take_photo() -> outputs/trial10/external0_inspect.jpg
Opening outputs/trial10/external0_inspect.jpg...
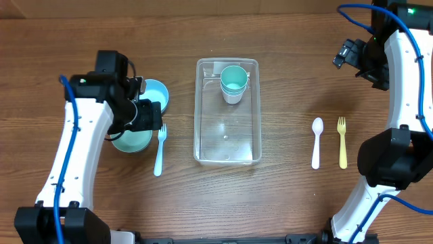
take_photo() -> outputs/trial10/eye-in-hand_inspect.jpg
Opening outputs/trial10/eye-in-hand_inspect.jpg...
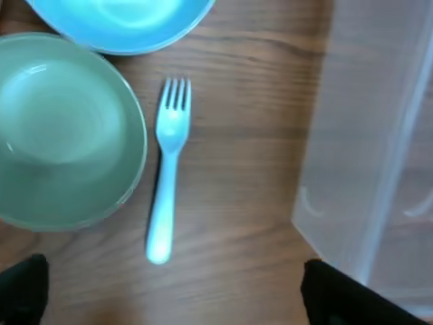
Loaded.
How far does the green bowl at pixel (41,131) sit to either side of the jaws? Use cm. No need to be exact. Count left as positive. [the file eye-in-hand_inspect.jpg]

10

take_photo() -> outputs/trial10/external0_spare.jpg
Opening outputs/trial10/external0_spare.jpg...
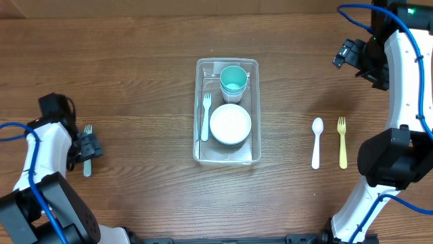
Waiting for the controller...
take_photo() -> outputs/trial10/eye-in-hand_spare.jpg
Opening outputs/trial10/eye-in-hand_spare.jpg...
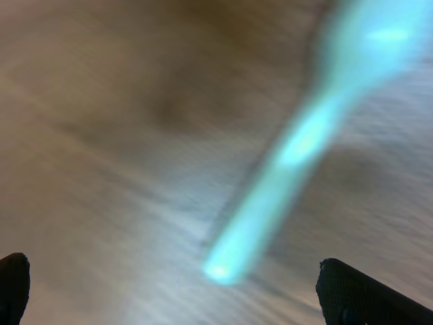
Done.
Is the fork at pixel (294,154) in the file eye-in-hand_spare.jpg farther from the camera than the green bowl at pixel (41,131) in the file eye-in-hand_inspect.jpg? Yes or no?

no

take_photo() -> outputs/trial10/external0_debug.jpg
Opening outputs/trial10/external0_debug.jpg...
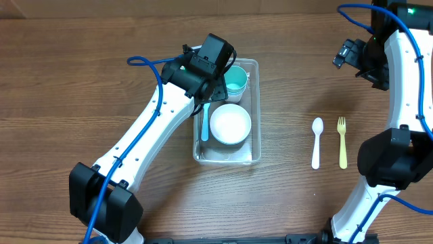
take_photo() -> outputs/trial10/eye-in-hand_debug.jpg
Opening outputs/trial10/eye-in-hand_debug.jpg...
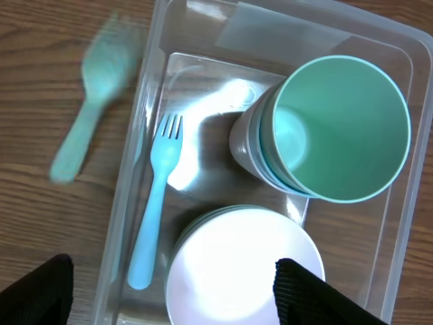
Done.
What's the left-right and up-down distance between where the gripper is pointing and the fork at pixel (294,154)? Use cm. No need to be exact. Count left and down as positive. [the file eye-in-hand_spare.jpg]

-5, -2

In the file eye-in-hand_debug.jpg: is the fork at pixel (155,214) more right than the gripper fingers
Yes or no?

no

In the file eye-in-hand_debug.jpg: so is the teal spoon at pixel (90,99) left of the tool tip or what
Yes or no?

yes

